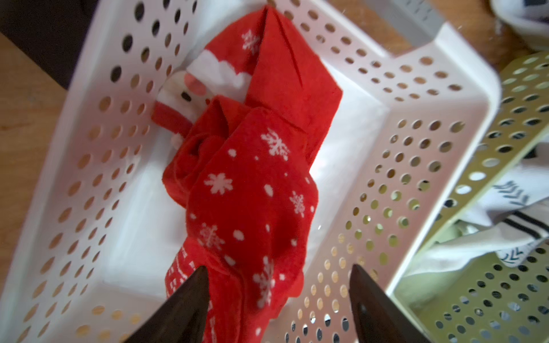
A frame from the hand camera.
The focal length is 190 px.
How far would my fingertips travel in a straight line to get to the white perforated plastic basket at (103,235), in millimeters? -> 146 mm
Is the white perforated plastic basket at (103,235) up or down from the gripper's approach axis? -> down
